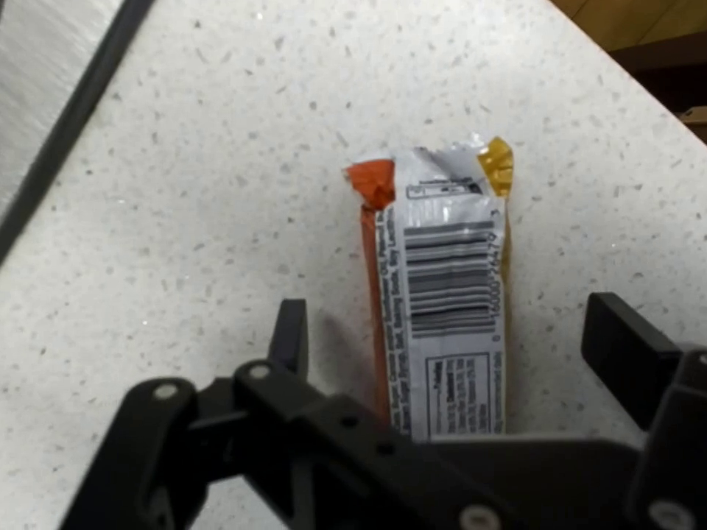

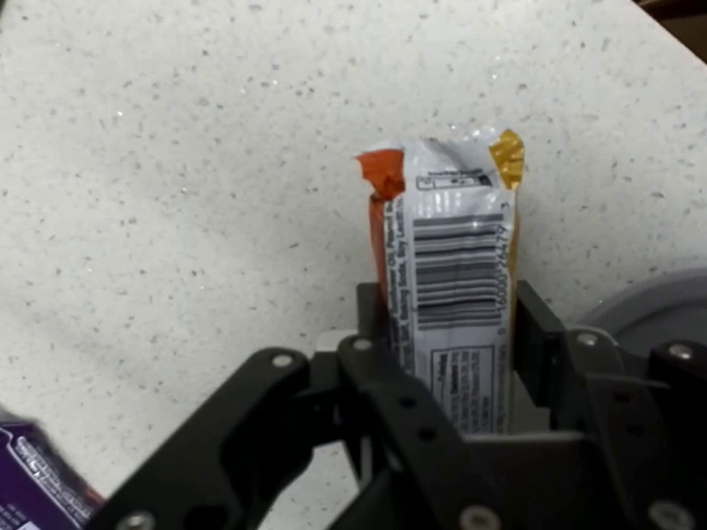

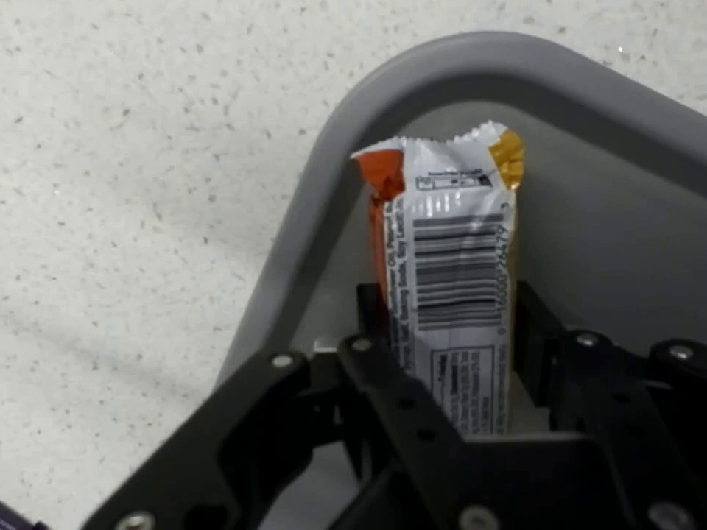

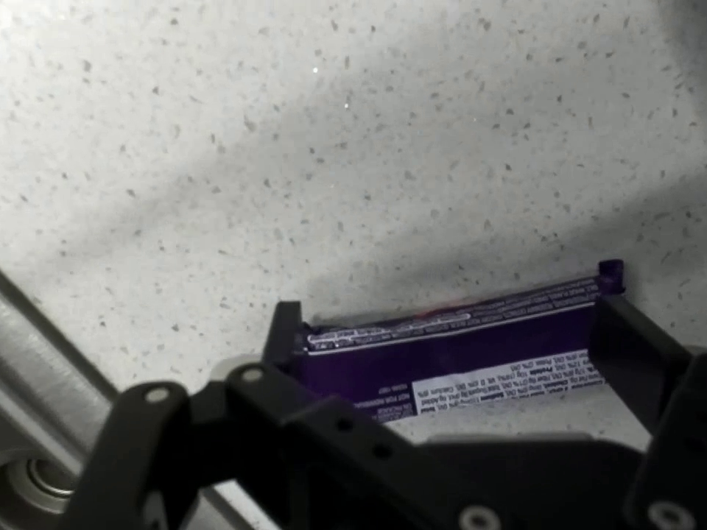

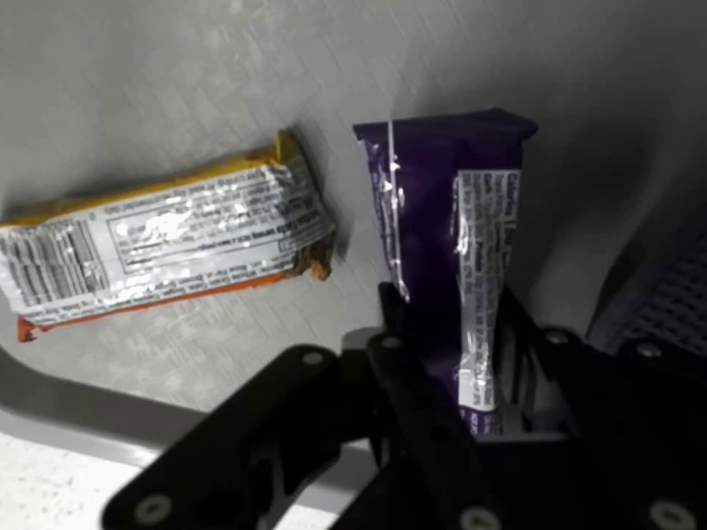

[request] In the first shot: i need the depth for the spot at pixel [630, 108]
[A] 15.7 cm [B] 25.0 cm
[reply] [A] 15.7 cm
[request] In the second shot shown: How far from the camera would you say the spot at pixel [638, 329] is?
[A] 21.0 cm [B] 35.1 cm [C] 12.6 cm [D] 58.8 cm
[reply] [A] 21.0 cm
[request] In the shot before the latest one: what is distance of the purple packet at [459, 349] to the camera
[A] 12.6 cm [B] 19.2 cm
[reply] [B] 19.2 cm
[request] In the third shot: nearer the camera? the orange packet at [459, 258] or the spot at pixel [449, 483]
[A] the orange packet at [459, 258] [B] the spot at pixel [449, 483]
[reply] [B] the spot at pixel [449, 483]
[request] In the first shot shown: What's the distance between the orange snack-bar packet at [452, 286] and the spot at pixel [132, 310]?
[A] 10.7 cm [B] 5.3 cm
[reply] [A] 10.7 cm
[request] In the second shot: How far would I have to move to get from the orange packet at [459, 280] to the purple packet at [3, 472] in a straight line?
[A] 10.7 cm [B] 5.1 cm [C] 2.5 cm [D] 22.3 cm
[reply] [D] 22.3 cm
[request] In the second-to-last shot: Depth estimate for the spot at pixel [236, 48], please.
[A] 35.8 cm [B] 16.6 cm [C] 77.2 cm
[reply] [B] 16.6 cm
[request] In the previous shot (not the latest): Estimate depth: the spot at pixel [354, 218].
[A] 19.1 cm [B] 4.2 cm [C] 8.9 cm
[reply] [A] 19.1 cm
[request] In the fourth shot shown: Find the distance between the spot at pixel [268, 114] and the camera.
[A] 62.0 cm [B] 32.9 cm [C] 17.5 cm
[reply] [C] 17.5 cm
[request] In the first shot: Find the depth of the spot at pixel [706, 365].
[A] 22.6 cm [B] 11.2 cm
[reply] [B] 11.2 cm
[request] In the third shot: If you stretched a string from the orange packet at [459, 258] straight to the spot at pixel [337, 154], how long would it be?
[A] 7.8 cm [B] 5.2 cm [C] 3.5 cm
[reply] [B] 5.2 cm
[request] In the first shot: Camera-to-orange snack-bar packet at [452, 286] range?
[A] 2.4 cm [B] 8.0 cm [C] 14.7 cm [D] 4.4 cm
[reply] [C] 14.7 cm
